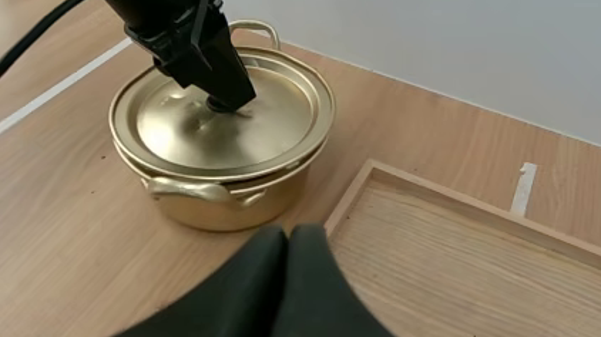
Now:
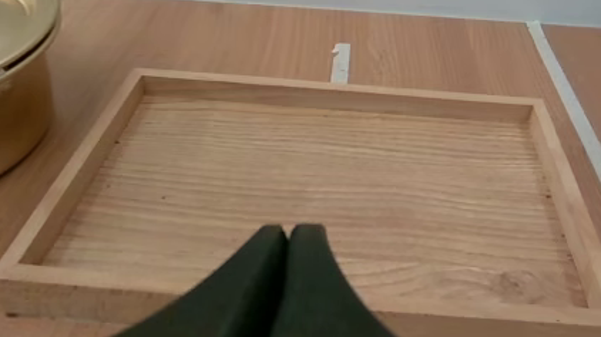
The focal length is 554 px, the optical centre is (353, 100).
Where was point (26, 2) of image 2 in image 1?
[312, 101]
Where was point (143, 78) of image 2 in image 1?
[373, 169]
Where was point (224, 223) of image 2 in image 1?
[412, 312]
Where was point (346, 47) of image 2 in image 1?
[533, 168]
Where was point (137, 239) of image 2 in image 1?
hidden
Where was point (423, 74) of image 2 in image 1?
[594, 215]
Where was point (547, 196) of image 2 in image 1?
out of view
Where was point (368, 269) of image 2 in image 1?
out of view
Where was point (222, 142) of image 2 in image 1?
[421, 240]
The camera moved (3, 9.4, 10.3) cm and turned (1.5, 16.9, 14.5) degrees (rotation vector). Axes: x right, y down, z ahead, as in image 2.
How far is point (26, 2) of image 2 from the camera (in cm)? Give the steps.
Match in image 1: (312, 101)
Lens distortion: small
Without the rotation = (312, 101) rotated by (-1.5, -16.9, -14.5) degrees = (144, 149)
Parallax in y = 149 - 2 = 147 px
Pixels from centre = 149 - 100 = 49 px
Depth = (focal length × move down - pixels from centre × move ahead) / parallax = (554 × 9.4 - 49 × 10.3) / 147 = (5207.6 - 504.7) / 147 = 4702.9 / 147 = 32.0 cm
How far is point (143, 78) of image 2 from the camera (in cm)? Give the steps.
Match in image 1: (373, 169)
Lens distortion: small
Without the rotation = (373, 169) rotated by (-1.5, -16.9, -14.5) degrees = (227, 200)
Parallax in y = 200 - 78 = 122 px
Pixels from centre = 200 - 100 = 100 px
Depth = (focal length × move down - pixels from centre × move ahead) / parallax = (554 × 9.4 - 100 × 10.3) / 122 = (5207.6 - 1030) / 122 = 4177.6 / 122 = 34.2 cm
